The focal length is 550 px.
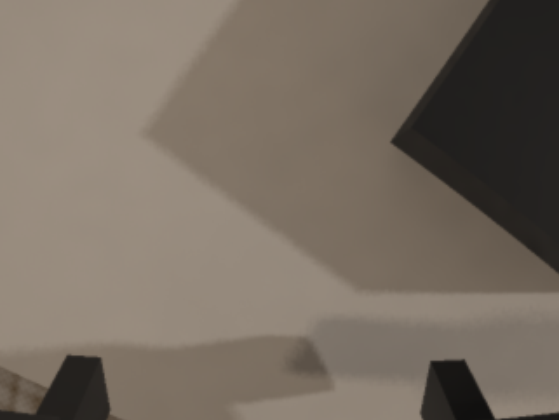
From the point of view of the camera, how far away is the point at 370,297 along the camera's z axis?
11.5 cm

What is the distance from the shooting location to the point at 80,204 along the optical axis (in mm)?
119

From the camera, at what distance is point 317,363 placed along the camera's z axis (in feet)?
0.38

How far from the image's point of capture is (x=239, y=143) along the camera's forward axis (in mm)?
116

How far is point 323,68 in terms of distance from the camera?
0.374ft

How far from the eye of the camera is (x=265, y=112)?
115mm

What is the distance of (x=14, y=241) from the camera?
12.1cm

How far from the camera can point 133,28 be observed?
4.60 inches
